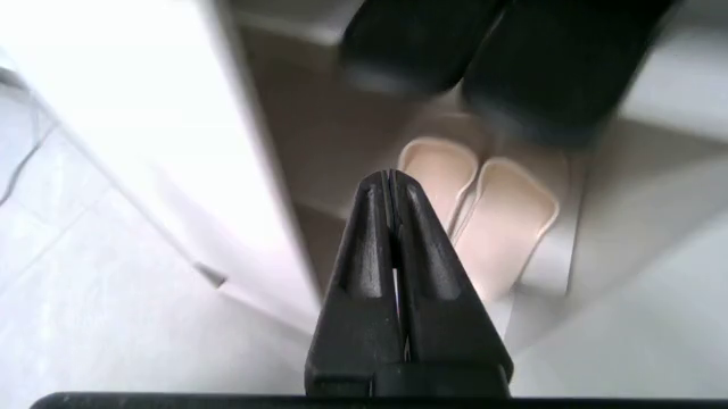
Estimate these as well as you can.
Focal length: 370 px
How far does the camera sit from the point at (211, 295)?
About 83.8 cm.
Check if the point at (56, 188) is closer to camera than the point at (681, 340). Write 1 for yes and 0 for no.
0
Guess how far the point at (575, 118) is from the lens.
About 18.8 cm.
Depth to the point at (290, 226), please.
About 38.1 cm.
i need the depth for the point at (286, 210)
About 36.0 cm.
